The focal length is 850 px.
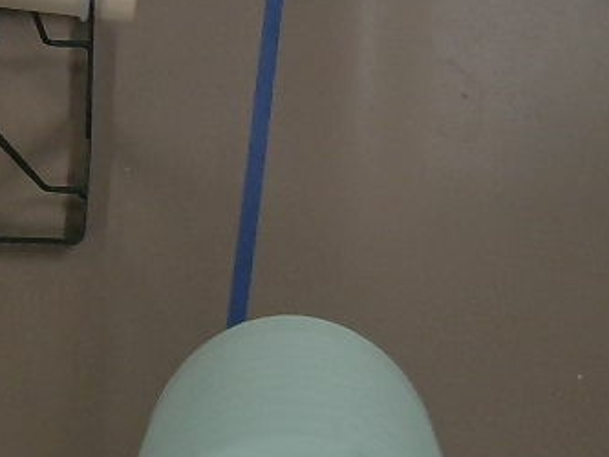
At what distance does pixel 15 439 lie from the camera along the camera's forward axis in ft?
1.353

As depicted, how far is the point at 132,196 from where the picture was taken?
443mm

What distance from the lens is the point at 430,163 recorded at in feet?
1.612

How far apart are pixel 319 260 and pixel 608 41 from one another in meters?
0.233

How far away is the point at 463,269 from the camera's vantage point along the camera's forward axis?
48.9 cm

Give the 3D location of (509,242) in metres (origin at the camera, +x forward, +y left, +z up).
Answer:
(0.499, -0.116, -0.007)

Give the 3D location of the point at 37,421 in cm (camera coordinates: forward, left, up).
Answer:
(41.6, 13.1, -9.5)

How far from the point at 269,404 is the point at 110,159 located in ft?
1.070

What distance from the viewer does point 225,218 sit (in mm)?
455

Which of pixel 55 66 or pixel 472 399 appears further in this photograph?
pixel 472 399

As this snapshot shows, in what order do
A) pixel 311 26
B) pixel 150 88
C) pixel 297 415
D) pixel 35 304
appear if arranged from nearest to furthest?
pixel 297 415, pixel 35 304, pixel 150 88, pixel 311 26

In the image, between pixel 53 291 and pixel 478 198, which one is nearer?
pixel 53 291

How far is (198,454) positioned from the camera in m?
0.131

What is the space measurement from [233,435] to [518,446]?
38.6 cm

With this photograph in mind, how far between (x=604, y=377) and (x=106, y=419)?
0.912 feet

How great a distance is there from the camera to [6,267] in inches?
16.54

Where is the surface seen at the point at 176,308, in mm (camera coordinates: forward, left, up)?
(442, 67, -41)

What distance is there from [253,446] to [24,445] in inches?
12.72

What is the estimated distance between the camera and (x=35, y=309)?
0.422 metres

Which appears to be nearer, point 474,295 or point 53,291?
point 53,291

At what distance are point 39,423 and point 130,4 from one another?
234 millimetres

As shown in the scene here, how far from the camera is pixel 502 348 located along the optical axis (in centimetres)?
48.9

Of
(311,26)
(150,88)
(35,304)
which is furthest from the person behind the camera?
(311,26)
